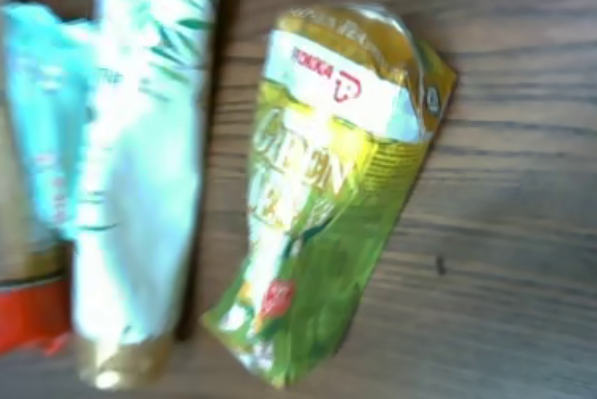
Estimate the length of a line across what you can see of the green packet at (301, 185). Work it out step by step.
Real span ~ 6.0 cm
Endpoints: (247, 162), (393, 225)
Span in pixels = sqrt((393 - 247)**2 + (225 - 162)**2) = 159 px
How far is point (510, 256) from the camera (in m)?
0.187
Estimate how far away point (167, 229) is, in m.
0.246
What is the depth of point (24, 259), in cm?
30.2
